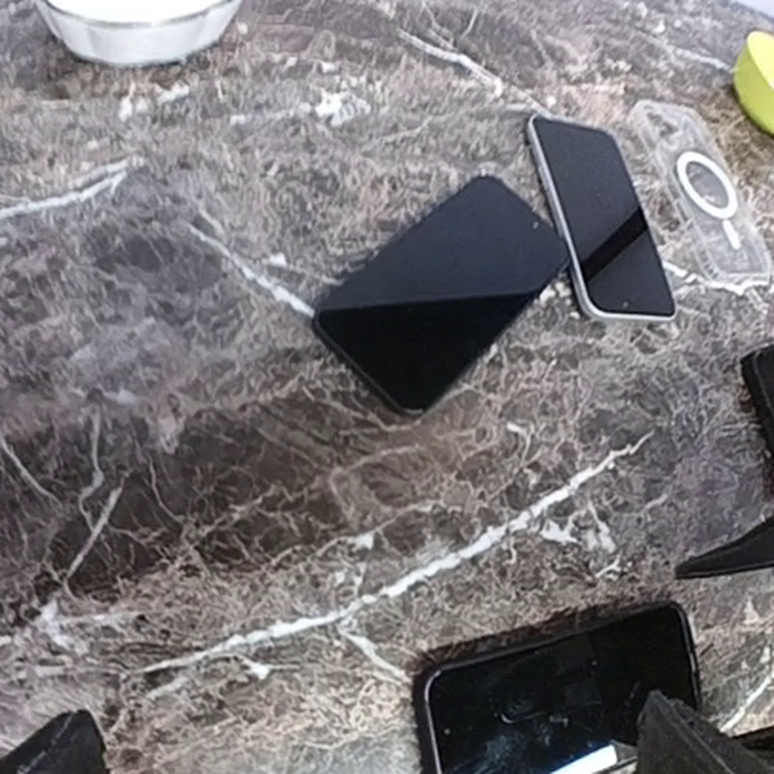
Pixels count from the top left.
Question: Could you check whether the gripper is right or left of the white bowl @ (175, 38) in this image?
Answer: right

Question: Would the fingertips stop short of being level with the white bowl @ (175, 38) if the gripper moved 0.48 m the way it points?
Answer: no

